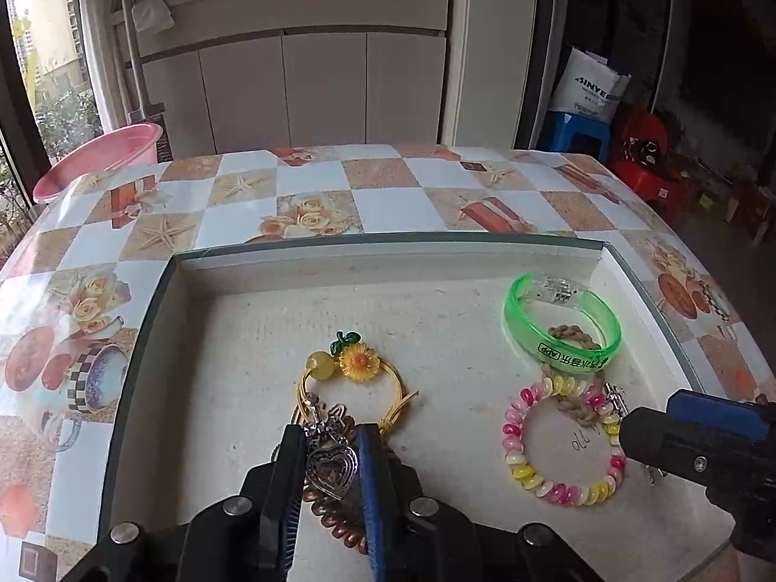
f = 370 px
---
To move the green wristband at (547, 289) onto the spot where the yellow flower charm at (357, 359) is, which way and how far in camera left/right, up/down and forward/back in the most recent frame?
0.126 metres to the left, then 0.042 metres down, then 0.033 metres back
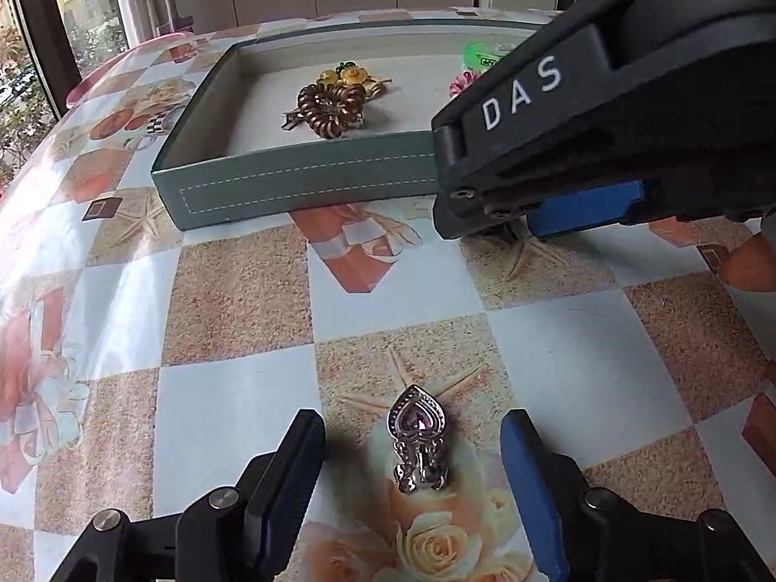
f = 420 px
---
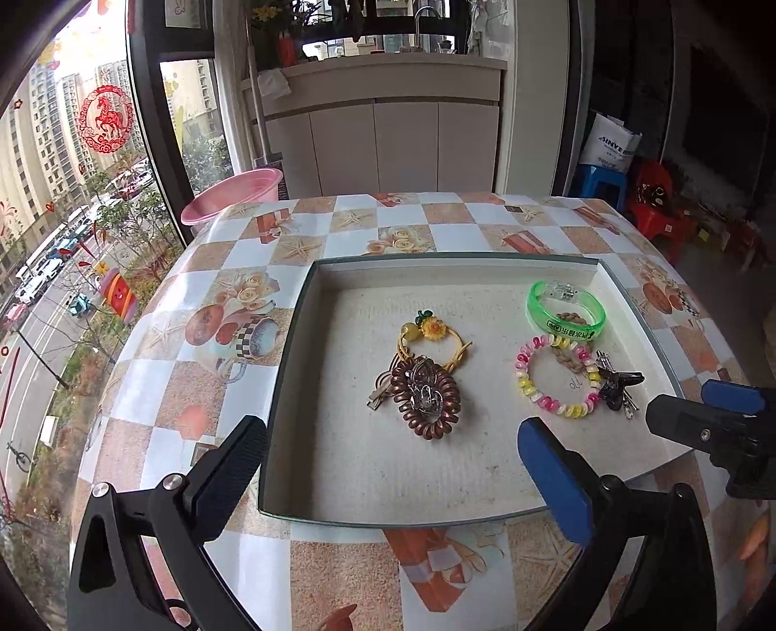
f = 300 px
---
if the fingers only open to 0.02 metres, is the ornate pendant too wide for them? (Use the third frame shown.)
Yes
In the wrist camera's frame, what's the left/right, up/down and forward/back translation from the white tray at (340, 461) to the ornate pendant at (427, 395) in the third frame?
0.053 metres to the right, then 0.041 metres up, then 0.008 metres forward
